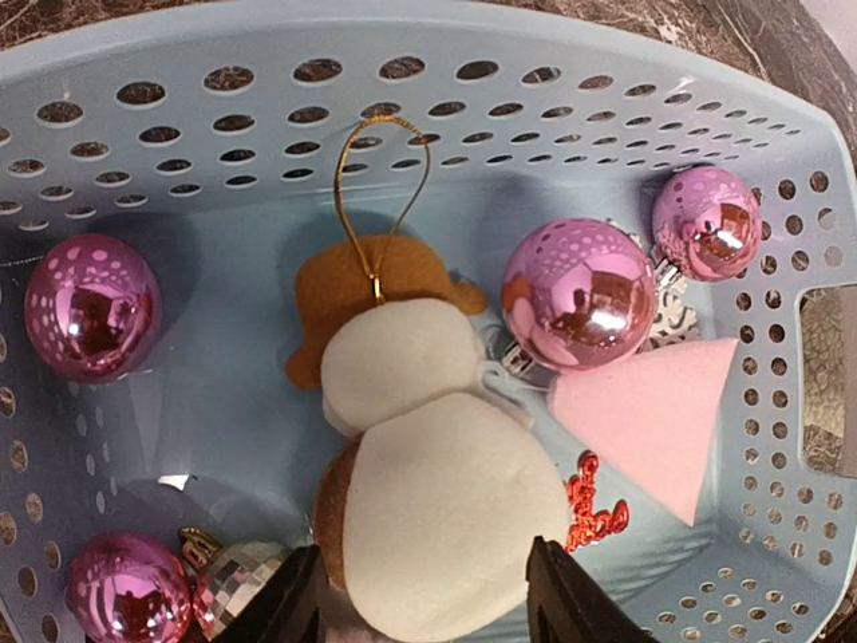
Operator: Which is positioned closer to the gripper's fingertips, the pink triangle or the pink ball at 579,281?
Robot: The pink ball.
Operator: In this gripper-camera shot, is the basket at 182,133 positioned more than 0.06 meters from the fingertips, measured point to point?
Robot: Yes.
